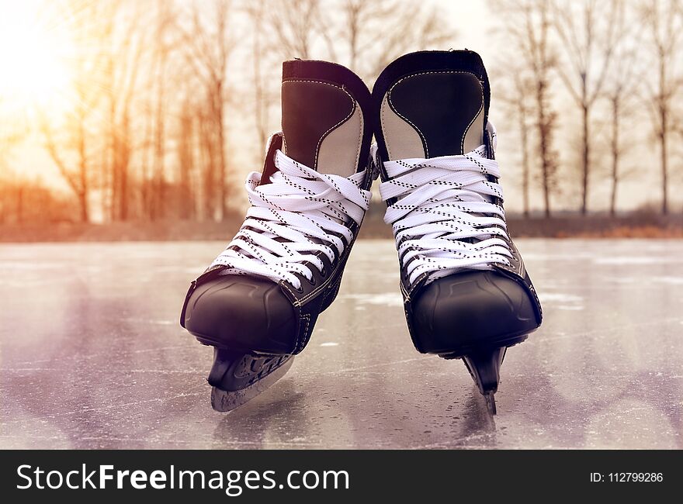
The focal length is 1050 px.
Q1. Which is the bigger of the two objects in reality, the skate toe cap at column 471, row 311 or the black skate boot at column 450, row 212? Answer in a sentence.
A1. I'd go with the black skate boot.

Q2. Which lies at a shorter distance from the camera: the skate tongue at column 322, row 115 or the skate toe cap at column 471, row 311? Answer in a sentence.
A2. The skate toe cap is closer to the camera.

Q3. Would a ruler show the pair of ice skates at column 333, row 208 as wider than 70 cm? Write 1 for yes and 0 for no.
A3. 0

Q4. I'm wondering whether the black skate boot at column 450, row 212 is less wide than 20 cm. Write 1 for yes and 0 for no.
A4. 1

Q5. Determine the physical width of the skate tongue at column 322, row 115. Answer in cm. Tell me briefly.
A5. Roughly 9.9 cm.

